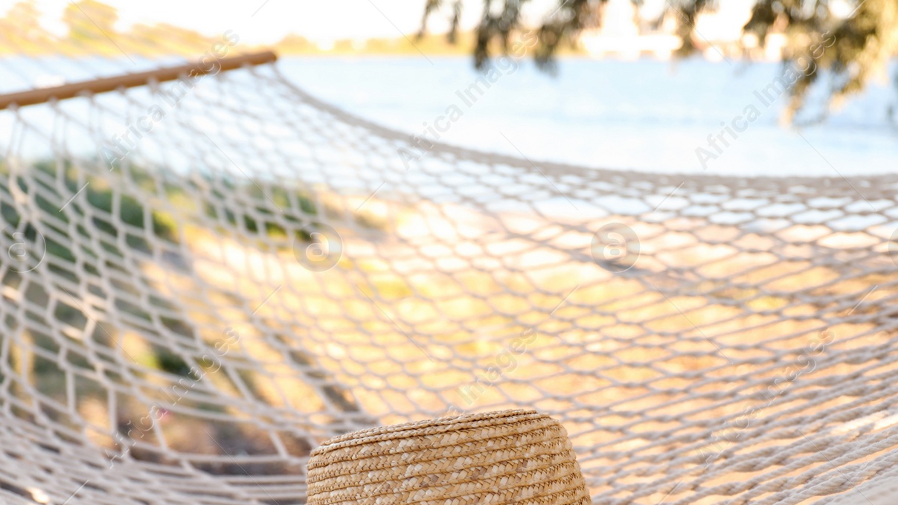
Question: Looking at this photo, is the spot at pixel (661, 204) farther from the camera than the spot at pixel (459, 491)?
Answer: yes

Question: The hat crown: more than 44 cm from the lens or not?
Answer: yes

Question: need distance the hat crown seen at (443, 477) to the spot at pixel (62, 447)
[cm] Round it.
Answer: Around 41 cm.

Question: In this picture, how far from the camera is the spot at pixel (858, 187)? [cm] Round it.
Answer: Somewhere near 117 cm.

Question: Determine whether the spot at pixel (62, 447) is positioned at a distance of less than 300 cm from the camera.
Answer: yes

